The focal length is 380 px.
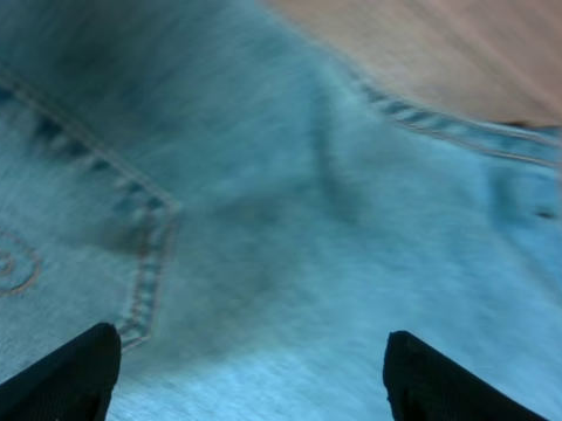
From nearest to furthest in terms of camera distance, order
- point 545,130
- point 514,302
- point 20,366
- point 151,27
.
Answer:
point 151,27 < point 20,366 < point 545,130 < point 514,302

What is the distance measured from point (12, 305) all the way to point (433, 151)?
168 millimetres

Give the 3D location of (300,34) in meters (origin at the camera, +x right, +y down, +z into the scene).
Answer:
(0.006, -0.059, 0.128)

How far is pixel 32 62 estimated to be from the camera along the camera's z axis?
0.111 m

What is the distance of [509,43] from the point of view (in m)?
0.145

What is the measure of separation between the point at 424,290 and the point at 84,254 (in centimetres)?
13.8

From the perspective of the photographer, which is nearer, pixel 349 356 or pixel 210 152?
pixel 210 152

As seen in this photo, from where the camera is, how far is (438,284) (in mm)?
168

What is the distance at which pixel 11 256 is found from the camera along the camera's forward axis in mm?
126

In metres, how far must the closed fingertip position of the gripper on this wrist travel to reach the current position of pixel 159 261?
0.059

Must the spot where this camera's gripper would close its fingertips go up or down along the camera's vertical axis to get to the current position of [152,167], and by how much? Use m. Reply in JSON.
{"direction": "up", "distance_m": 0.049}

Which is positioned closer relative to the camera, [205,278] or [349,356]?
[205,278]

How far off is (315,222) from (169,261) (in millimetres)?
57

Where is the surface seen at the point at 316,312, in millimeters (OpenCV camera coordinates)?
(15, 43, 159)

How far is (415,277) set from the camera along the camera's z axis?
165mm

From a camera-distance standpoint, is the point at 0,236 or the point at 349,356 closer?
the point at 0,236

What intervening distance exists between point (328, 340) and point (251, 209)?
0.069 m

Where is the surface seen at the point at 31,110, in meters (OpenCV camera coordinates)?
(-0.079, -0.032, 0.115)

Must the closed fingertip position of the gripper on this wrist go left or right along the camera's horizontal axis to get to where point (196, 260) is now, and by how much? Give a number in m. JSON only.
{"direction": "left", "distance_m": 0.025}

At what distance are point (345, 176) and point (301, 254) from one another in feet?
0.114

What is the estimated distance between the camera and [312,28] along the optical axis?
0.420 feet

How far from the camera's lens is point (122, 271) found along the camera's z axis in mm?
137

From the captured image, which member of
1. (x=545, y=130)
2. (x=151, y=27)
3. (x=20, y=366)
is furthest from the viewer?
(x=545, y=130)

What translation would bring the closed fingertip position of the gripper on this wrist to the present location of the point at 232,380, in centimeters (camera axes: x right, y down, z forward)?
(-1.3, 3.8, 6.5)

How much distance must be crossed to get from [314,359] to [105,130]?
0.124 m

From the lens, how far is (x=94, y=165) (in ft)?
0.407

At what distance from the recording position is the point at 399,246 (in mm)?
159
